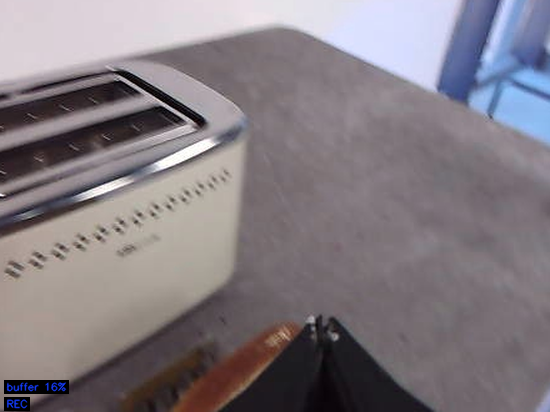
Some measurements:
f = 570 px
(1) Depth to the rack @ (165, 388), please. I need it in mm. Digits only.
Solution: 436
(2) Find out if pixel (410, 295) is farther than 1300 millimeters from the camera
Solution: Nope.
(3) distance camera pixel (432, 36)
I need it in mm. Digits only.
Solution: 1690
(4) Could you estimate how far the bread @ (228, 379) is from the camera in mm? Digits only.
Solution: 290
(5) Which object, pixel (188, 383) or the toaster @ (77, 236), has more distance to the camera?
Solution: pixel (188, 383)
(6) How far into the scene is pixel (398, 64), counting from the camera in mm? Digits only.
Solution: 1620
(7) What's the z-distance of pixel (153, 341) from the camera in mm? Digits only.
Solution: 481
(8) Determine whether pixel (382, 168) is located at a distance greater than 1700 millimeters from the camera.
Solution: Nope.
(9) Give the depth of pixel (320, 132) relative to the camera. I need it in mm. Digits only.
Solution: 814
